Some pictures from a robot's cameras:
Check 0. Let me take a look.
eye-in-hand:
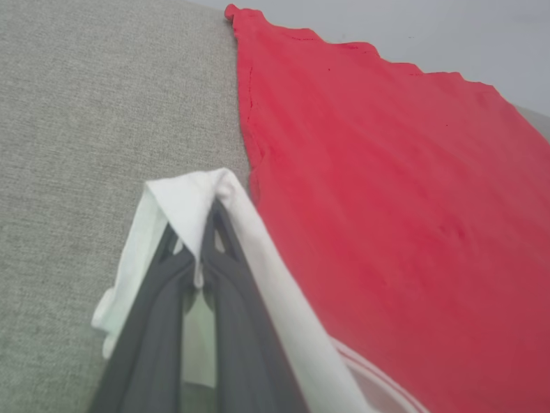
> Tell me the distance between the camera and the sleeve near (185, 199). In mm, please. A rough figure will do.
92
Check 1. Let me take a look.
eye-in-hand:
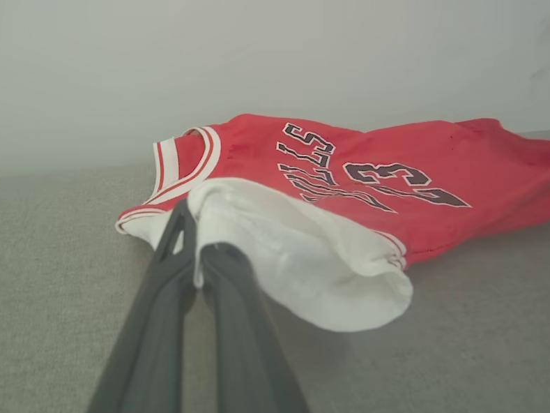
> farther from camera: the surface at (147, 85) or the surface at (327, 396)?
surface at (147, 85)
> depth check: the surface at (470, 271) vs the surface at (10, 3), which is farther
surface at (10, 3)
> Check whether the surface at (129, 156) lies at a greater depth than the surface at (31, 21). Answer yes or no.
yes
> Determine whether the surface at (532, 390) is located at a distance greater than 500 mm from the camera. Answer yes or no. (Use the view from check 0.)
no
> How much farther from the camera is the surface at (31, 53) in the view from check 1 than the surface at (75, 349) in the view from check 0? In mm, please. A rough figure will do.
289
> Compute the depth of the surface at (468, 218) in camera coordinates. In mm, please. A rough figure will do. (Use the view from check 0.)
253
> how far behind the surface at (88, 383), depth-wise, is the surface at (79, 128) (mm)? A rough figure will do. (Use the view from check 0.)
54
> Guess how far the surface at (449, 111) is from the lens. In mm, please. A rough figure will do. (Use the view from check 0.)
358
